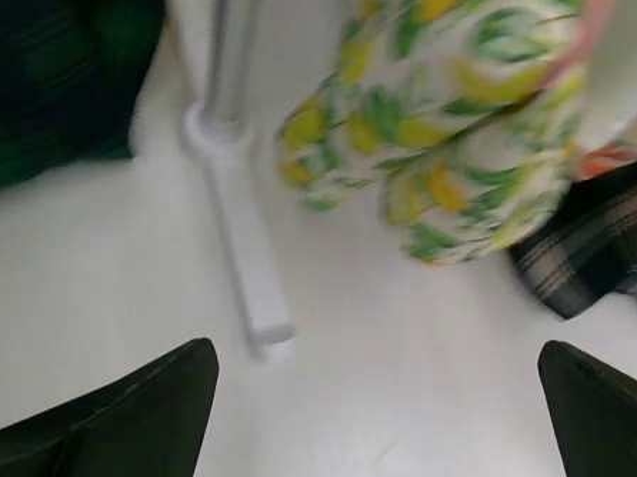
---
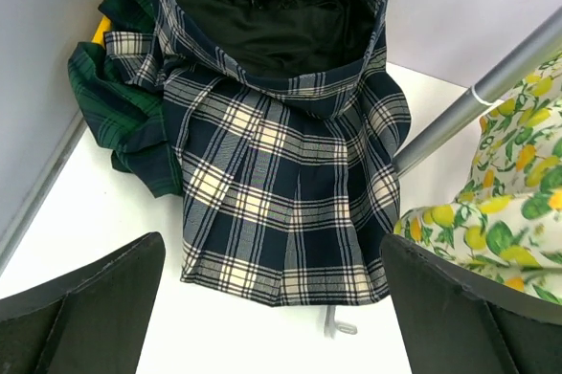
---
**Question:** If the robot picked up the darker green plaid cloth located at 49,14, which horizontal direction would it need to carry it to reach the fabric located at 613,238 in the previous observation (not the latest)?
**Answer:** right

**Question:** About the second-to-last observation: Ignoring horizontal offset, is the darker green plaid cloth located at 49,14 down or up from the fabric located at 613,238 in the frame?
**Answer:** up

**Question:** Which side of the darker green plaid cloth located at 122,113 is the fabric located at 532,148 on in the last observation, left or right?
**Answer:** right

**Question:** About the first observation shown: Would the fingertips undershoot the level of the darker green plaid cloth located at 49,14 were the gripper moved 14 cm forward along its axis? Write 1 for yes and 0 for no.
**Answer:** 1

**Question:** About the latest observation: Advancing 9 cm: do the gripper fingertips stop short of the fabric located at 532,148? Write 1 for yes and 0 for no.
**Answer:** 1

